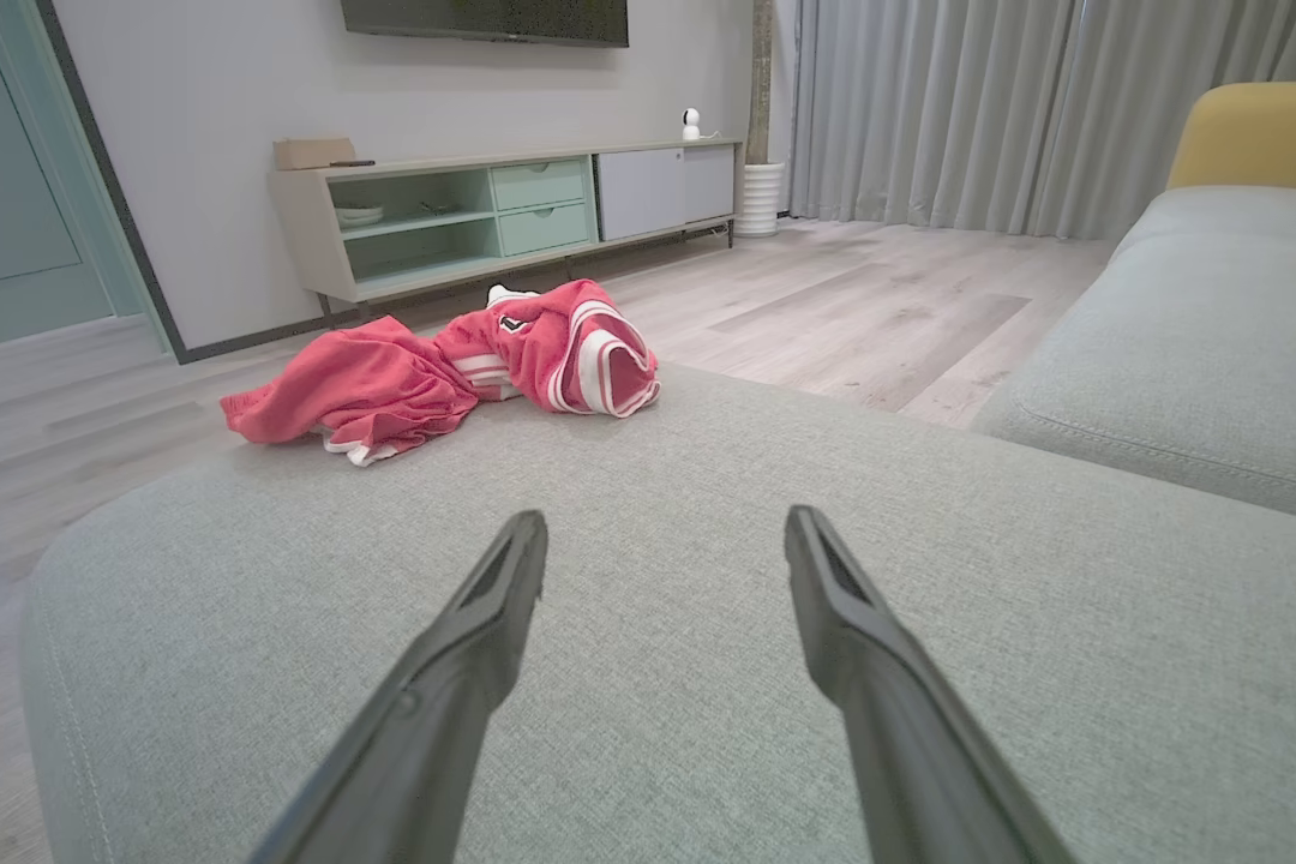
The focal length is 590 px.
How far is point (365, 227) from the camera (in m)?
1.82
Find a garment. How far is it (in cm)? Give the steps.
Pixel: (371, 388)
Endpoints: (253, 441), (444, 357)
Apparent span = √((444 - 253)² + (441 - 357)²) = 209 px
Physical span ≈ 14.5 cm
Distance = focal length · physical span / apparent span = 590 · 14.5 / 209 = 40.9 cm
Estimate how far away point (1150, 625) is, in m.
0.22
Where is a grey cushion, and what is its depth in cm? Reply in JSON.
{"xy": [1170, 631], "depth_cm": 21.7}
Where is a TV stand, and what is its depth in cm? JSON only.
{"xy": [493, 214], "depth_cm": 203.0}
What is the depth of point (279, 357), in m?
1.81
